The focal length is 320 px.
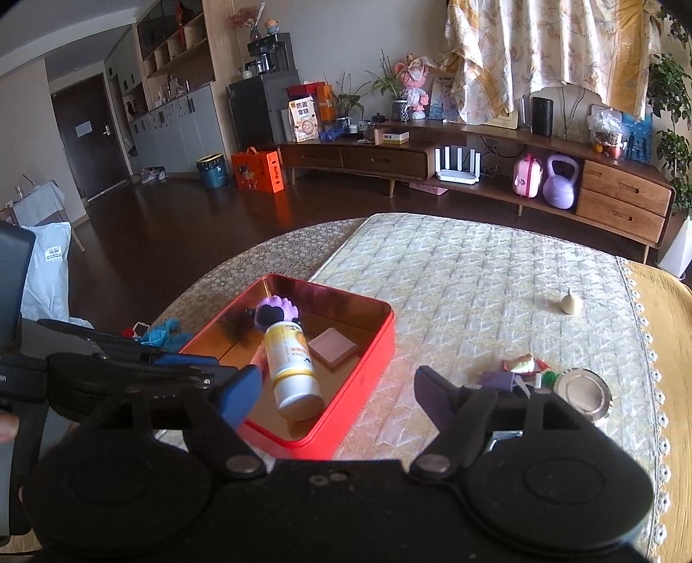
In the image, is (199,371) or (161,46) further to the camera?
(161,46)

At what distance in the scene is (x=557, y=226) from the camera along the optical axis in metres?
1.411

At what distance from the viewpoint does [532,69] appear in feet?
3.550

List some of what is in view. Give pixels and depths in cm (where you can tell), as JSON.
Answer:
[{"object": "round metal lid", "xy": [584, 392], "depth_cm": 24.7}, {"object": "purple paw toy", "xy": [277, 313], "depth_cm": 36.4}, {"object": "red tin box", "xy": [367, 347]}]

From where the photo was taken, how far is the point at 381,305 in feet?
1.127

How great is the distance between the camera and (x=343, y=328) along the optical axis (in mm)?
396

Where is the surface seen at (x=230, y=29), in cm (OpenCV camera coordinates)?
(-96.6, -235.2, 200.0)

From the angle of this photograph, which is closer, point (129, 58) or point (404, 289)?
point (404, 289)

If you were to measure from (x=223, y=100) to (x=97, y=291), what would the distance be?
6.240 ft

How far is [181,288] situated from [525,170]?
1833mm

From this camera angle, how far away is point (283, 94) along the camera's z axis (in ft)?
6.716

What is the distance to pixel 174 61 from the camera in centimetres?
241.5

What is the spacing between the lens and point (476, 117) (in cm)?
148.3

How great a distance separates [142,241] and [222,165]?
1024mm

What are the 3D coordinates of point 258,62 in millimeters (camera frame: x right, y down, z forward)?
(-638, -1833, 1995)

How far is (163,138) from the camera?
3.161m

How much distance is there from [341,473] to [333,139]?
2189mm

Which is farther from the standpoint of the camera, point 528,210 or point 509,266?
point 528,210
